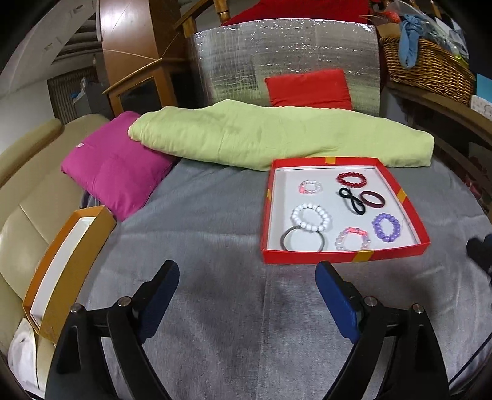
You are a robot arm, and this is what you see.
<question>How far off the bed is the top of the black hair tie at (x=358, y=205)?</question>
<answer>2.2 cm</answer>
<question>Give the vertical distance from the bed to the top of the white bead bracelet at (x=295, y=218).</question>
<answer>1.8 cm</answer>
